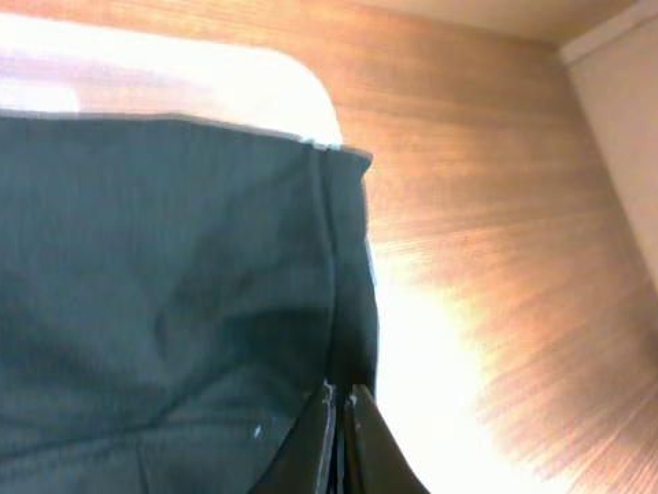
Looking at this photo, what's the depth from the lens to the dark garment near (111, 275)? 235 mm.
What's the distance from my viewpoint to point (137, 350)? 232 mm.
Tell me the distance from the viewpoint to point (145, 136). 264 mm.
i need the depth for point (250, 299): 269 mm.
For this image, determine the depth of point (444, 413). 353 mm.
